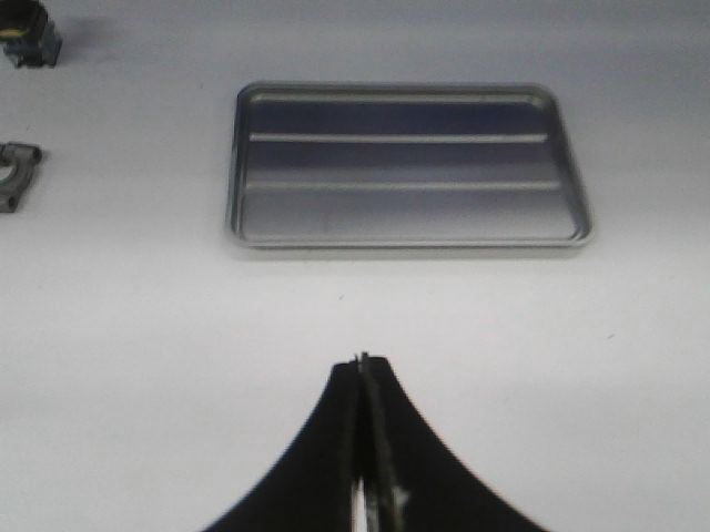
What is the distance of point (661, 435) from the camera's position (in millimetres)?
291

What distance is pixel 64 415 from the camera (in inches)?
11.33

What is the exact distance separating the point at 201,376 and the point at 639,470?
0.769 ft

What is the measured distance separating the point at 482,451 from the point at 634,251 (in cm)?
16.8

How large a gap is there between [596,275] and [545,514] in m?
0.15

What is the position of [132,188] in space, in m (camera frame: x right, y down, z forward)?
(-0.145, -0.043, 0.365)

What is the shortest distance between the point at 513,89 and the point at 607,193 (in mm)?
105

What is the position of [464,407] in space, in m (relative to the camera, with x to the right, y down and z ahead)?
(0.061, 0.083, 0.296)

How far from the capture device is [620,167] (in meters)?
0.39

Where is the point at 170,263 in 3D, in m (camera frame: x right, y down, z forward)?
(-0.112, 0.006, 0.337)

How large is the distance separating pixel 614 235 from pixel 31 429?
0.36m

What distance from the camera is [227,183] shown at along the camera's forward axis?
1.215ft

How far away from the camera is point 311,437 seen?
83 millimetres

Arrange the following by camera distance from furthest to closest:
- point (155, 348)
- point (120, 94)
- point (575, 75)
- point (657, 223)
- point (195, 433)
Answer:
point (575, 75), point (120, 94), point (657, 223), point (155, 348), point (195, 433)

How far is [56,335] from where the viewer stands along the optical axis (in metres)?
0.31

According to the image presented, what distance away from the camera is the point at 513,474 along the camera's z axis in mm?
279

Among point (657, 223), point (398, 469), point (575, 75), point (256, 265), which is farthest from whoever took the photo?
point (575, 75)

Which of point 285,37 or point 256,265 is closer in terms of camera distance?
point 256,265

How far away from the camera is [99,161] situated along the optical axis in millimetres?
376

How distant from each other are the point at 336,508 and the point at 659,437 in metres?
0.29

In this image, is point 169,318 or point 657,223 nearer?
point 169,318

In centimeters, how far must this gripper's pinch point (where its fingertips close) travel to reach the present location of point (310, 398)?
18.7

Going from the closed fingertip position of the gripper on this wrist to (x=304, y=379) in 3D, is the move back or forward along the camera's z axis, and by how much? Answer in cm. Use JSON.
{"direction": "forward", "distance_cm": 18.5}

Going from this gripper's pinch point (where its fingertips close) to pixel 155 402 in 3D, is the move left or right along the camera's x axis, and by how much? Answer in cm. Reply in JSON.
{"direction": "left", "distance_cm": 10.7}

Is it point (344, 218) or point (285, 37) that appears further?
point (285, 37)

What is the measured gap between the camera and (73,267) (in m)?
0.33

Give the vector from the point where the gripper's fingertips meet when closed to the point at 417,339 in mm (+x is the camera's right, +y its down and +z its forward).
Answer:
(35, 18, 199)
